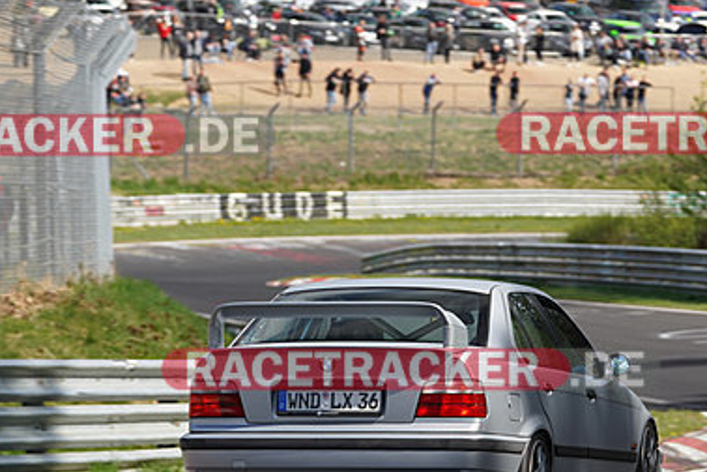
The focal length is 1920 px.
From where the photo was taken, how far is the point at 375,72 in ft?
216

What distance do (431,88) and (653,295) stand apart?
2662cm

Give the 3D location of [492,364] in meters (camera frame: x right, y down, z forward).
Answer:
(0.67, 0.61, 9.21)

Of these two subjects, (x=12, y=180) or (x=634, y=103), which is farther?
(x=634, y=103)

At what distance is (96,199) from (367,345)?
41.1ft

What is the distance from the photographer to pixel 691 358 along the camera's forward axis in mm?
23538

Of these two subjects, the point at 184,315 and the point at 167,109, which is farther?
the point at 167,109

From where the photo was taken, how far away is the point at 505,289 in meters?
10.0

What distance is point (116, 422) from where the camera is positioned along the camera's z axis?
13.3 m

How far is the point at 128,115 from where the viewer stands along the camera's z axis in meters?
51.0

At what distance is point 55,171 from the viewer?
19.3 m

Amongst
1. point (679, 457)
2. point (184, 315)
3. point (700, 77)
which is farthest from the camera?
point (700, 77)

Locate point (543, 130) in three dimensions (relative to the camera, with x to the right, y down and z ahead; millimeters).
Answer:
(5752, -3201, 57964)

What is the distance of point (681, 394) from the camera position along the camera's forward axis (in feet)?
66.1

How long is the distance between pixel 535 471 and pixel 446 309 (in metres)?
0.91

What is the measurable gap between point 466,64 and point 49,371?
184 ft

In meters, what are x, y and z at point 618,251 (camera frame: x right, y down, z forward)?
(4.69, 0.28, 33.92)

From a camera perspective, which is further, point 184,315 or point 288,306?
point 184,315

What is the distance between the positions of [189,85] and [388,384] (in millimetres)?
48434

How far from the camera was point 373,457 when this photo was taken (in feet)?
29.3

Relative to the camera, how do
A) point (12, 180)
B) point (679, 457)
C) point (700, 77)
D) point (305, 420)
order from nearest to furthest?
point (305, 420) → point (679, 457) → point (12, 180) → point (700, 77)

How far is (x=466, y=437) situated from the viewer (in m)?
8.92

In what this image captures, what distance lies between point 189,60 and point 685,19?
74.4ft
